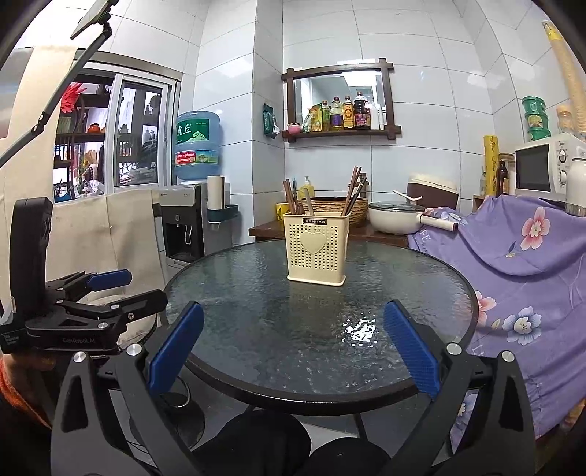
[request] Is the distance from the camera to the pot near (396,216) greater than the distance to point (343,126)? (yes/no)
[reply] no
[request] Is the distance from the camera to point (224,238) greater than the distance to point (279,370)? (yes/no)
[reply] yes
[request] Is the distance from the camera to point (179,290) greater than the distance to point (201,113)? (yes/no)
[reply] no
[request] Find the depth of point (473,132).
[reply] 97.1 cm
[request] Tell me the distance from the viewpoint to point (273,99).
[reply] 129.6 cm
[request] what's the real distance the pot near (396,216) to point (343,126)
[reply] 69.5 cm
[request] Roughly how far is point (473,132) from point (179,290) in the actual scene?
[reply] 169.3 cm
